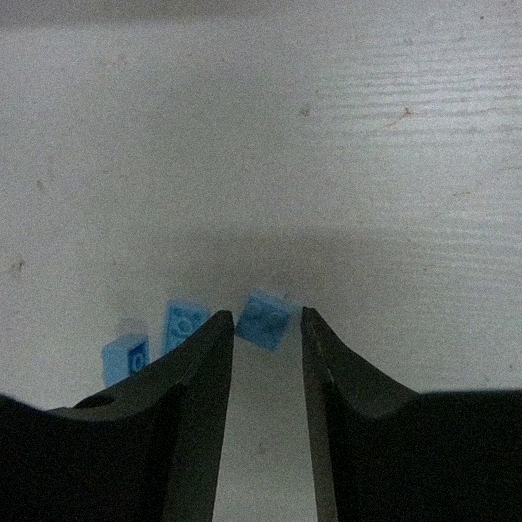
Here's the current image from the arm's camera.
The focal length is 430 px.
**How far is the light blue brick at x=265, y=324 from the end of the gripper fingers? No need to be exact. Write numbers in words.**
Six millimetres.

